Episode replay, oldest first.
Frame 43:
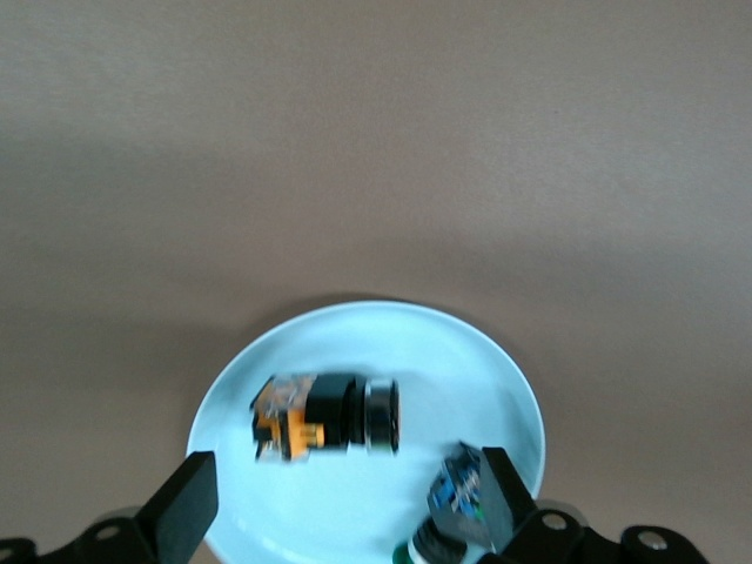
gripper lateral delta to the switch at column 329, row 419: 0.012 m to the left
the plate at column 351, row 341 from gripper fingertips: 0.077 m
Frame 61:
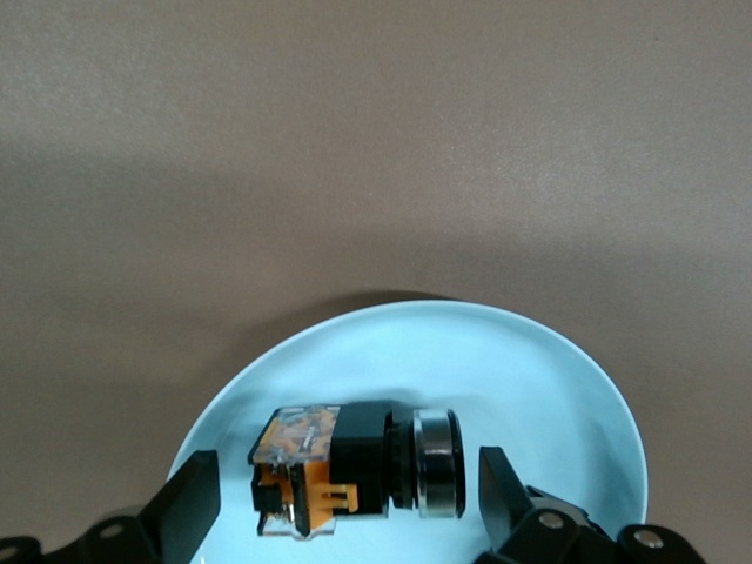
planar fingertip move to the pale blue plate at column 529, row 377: 0.069 m to the right, then 0.026 m up
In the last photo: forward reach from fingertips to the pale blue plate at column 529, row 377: 0.016 m
